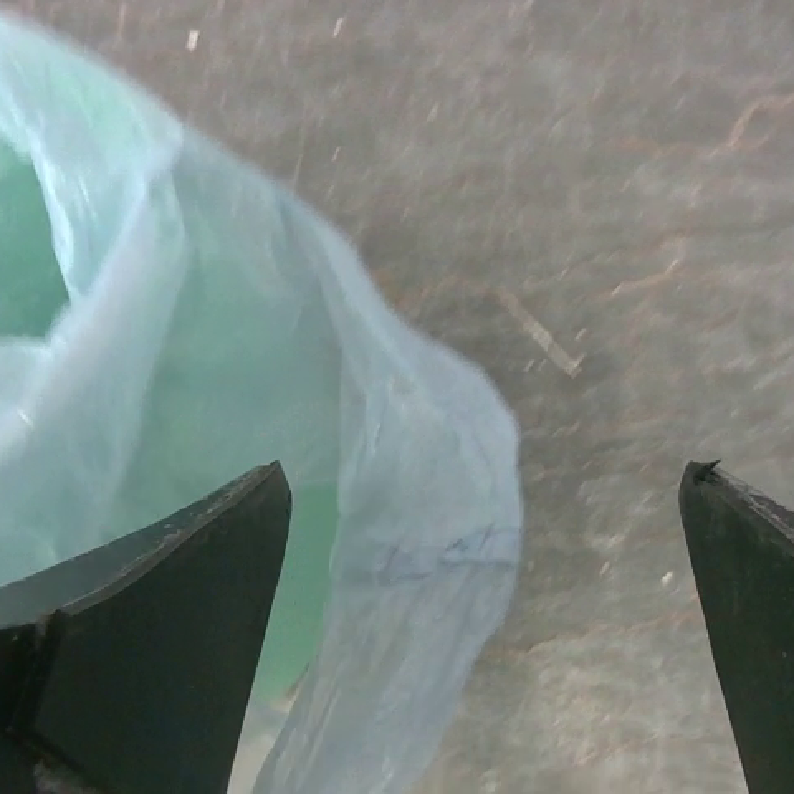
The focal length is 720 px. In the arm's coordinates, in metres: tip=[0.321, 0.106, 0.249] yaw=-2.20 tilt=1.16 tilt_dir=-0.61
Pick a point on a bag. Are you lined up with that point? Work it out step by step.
Bag: pixel (98, 330)
Where the gripper would land if lowered vertically: (509, 552)
Error right in the image ≈ -0.078 m
Error up in the image ≈ 0.029 m
Image right, in the arm's axes = (cos(yaw), sin(yaw)) = (cos(-2.20), sin(-2.20)) = (-0.589, -0.808)
Image up, in the arm's axes = (-sin(yaw), cos(yaw)) = (0.808, -0.589)
Move = error right × image right + error up × image up = -0.078 × (-0.589, -0.808) + 0.029 × (0.808, -0.589) = (0.069, 0.046) m
Goal = tip + move = (0.321, 0.106) + (0.069, 0.046) = (0.390, 0.152) m
Distance to move = √(0.069² + 0.046²) = 0.083 m
Lined up (within 0.02 m)? 0.083 ≥ 0.02, so no
